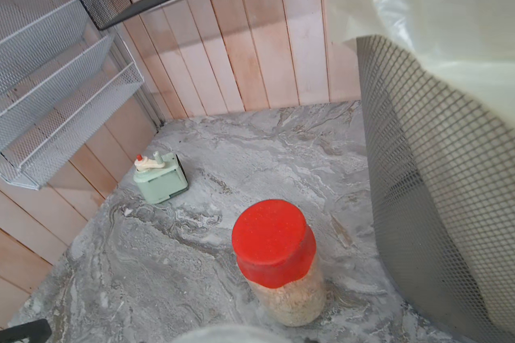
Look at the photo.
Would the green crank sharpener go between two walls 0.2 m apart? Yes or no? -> yes
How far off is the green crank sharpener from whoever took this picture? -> 0.49 m
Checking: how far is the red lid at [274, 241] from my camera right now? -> 0.22 m
